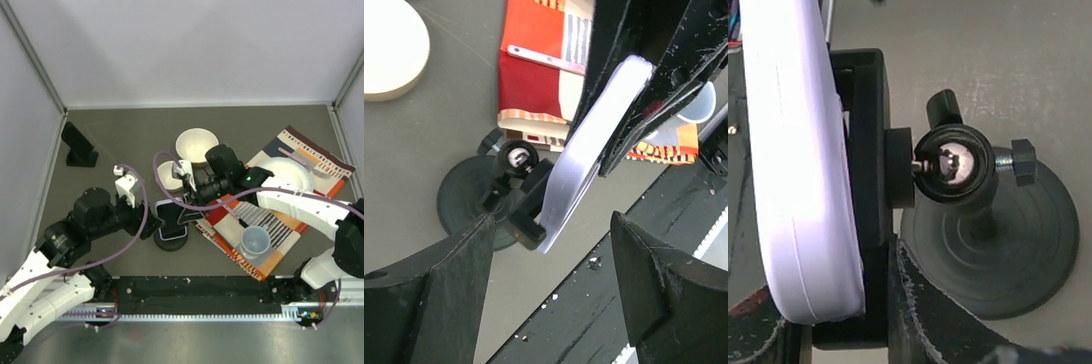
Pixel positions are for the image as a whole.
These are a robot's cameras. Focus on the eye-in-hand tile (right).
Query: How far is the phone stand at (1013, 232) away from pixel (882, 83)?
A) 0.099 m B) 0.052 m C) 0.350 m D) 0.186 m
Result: D
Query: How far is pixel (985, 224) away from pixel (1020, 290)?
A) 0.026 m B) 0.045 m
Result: B
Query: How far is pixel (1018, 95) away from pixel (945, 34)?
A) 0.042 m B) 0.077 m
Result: B
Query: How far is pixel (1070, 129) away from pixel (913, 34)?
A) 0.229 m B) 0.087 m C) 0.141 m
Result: C
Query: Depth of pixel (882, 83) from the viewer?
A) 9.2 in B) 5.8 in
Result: B
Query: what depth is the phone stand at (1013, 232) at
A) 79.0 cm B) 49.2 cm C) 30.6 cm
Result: C
